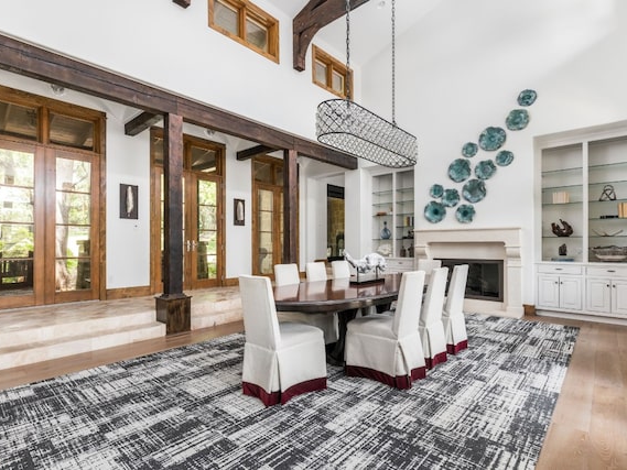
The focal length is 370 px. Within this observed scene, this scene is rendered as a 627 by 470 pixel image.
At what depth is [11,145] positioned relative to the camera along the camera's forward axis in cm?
465

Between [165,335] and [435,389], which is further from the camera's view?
[165,335]

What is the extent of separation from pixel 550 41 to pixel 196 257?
667 cm

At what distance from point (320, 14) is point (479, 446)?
595cm

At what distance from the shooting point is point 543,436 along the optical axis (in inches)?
86.3

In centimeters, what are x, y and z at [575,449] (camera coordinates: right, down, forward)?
(147, 120, 206)

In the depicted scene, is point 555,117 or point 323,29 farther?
point 323,29

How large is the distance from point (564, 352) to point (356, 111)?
3268mm

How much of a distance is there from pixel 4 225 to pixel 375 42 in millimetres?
6750

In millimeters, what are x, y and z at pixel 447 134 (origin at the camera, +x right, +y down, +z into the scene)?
(2341, -1749, 6398)

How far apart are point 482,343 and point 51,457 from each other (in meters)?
3.96

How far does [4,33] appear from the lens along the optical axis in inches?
123

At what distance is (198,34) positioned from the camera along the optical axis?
15.3 feet

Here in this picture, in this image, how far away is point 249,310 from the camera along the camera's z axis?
2.73m

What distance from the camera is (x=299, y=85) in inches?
244

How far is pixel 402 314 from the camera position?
9.38 feet

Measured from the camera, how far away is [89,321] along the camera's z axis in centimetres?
405

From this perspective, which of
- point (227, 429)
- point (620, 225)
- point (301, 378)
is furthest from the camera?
point (620, 225)

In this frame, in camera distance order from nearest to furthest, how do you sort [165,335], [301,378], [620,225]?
1. [301,378]
2. [165,335]
3. [620,225]

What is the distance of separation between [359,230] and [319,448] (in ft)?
18.9

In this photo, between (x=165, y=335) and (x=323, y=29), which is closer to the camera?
(x=165, y=335)

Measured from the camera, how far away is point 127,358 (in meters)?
3.60

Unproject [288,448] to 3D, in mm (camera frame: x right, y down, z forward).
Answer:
(-143, 1197, 2041)
